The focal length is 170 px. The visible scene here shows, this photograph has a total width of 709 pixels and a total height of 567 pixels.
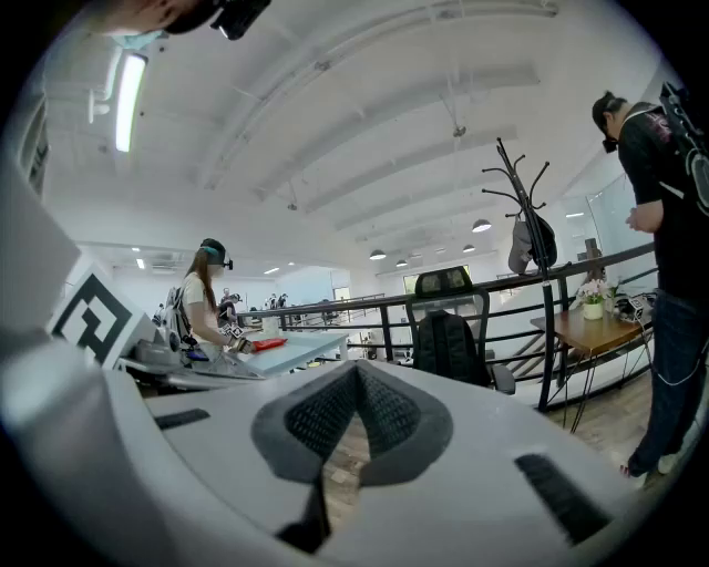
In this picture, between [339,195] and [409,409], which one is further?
[339,195]

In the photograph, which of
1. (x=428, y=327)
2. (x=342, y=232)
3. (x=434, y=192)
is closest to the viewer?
(x=428, y=327)

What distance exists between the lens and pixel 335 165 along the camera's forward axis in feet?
9.707

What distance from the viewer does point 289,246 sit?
502.5cm

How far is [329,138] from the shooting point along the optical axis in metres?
2.224

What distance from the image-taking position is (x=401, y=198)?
4.233 meters

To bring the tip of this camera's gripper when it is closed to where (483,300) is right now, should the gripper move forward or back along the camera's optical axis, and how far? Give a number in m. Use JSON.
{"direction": "forward", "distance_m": 0.715}

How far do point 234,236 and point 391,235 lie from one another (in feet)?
15.917

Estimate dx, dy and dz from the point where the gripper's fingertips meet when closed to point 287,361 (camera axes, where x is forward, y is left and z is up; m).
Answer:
(0.712, 0.367, -0.396)

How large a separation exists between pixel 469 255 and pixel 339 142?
5.481 meters

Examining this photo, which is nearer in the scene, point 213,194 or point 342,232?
point 213,194

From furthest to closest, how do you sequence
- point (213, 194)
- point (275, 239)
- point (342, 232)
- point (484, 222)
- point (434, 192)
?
point (342, 232) > point (275, 239) > point (434, 192) > point (484, 222) > point (213, 194)

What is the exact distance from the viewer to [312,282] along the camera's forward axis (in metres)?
6.144

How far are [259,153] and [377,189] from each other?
107.01 inches

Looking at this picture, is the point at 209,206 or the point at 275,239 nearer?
the point at 209,206

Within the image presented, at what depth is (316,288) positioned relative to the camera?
6107 mm

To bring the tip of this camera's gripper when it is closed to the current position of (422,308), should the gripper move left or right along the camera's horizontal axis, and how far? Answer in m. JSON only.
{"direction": "right", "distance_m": 0.442}

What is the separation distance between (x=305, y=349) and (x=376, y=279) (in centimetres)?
565.5

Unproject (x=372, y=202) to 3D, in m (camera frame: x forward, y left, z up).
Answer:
(4.303, -0.447, 2.104)

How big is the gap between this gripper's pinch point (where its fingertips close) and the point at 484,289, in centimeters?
103.3

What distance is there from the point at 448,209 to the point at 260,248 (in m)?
5.687

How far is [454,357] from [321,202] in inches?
168.72

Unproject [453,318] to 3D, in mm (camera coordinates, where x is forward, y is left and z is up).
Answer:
(671, -431, -174)

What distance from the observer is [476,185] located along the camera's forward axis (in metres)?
3.337

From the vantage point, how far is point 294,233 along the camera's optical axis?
15.684 feet

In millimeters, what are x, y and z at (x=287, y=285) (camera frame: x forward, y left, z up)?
(6005, 2583, -222)

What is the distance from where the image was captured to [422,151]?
271.9 centimetres
